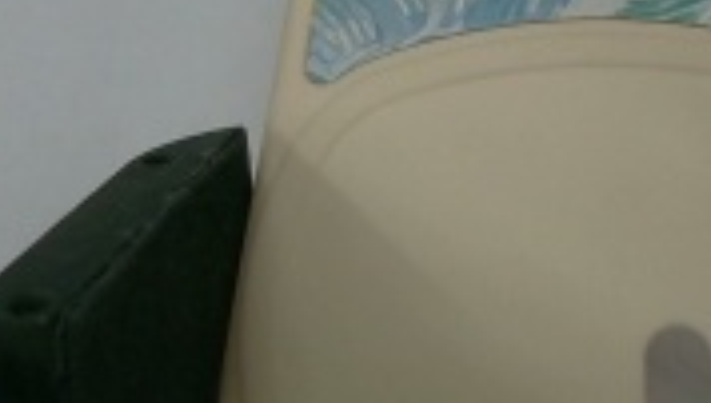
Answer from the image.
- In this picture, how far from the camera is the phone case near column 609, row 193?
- 7.7 cm
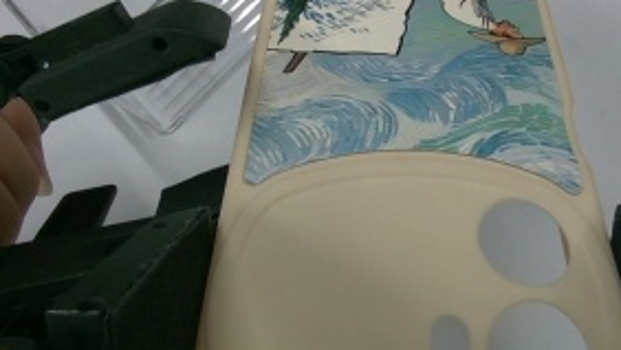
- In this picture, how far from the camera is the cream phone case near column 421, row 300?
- 7.5 cm
